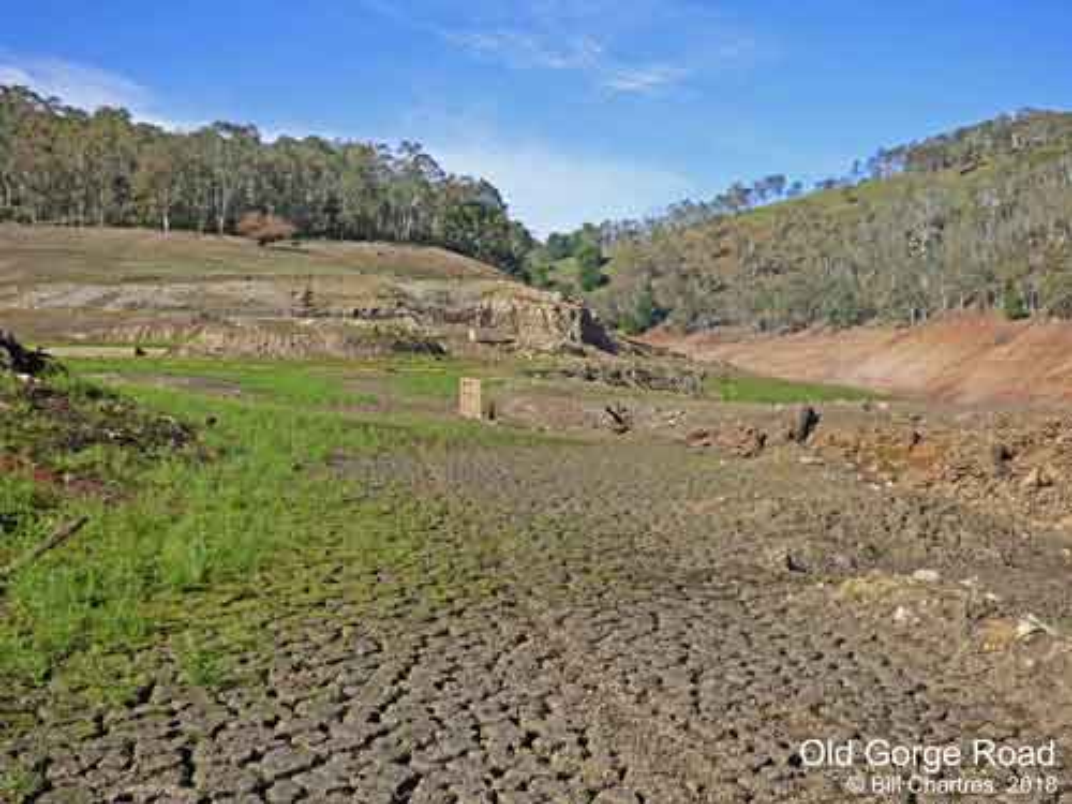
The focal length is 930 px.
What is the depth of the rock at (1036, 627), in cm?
642.0
